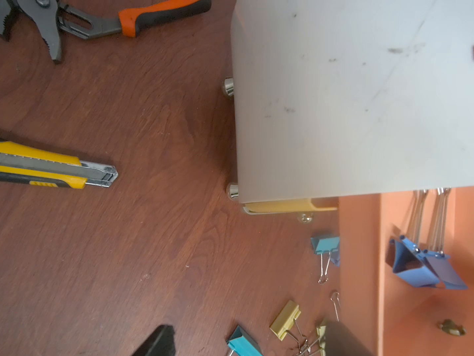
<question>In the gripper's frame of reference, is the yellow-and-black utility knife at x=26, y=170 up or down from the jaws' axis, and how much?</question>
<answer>The gripper's vertical error to the yellow-and-black utility knife at x=26, y=170, expressed in its own frame, is 2.7 cm up.</answer>
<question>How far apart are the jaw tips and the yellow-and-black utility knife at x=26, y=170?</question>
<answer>Around 22.7 cm to the yellow-and-black utility knife at x=26, y=170.</answer>
